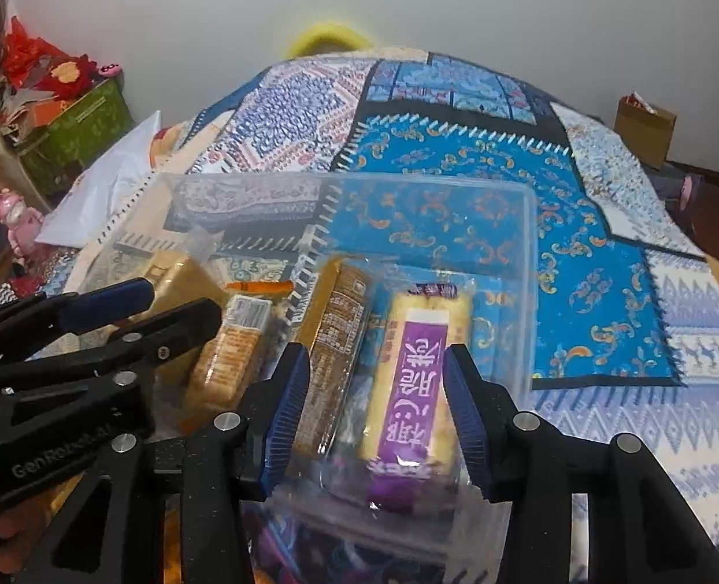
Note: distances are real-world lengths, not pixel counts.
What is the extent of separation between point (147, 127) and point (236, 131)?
56.6cm

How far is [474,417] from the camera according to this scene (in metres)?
0.078

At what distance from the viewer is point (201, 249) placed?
277mm

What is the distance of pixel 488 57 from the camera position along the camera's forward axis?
95.4 centimetres

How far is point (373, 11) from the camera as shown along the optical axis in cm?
89.6

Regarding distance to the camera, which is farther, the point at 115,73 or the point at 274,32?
the point at 115,73

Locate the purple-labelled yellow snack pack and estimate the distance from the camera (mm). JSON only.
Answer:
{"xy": [413, 382], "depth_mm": 163}

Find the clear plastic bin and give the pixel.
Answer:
(523, 231)

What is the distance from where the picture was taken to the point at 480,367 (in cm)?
18.7

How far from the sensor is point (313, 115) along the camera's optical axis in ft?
1.150

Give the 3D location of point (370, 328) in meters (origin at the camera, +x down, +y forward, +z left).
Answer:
(0.022, 0.208, -0.006)

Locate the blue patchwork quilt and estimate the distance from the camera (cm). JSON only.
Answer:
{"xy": [604, 289], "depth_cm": 19.5}

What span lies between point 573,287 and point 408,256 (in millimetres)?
111

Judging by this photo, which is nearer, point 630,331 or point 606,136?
point 630,331

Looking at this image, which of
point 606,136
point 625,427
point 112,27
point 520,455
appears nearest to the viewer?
point 520,455

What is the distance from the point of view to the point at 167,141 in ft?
1.966

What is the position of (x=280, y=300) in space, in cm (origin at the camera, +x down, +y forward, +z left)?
(0.6, 21.3, 4.8)

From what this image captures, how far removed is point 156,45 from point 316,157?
1363mm

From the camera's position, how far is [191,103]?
49.37 inches

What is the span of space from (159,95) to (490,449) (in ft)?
5.629
